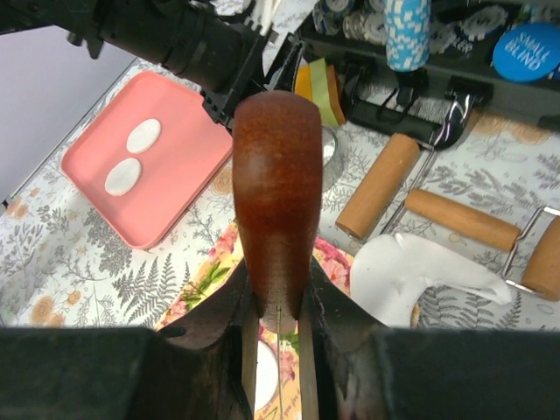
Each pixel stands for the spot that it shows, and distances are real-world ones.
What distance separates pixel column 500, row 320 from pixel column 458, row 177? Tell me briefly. ~0.131 m
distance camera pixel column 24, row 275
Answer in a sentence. Its depth is about 0.548 m.
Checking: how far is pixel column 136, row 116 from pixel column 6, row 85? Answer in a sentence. My estimate is 0.268 m.
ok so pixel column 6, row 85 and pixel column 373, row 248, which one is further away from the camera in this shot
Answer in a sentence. The farther one is pixel column 6, row 85.
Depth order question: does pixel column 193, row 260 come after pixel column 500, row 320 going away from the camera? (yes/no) yes
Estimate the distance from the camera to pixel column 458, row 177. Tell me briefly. Estimated at 0.348 m.
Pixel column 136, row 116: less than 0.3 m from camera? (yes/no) no
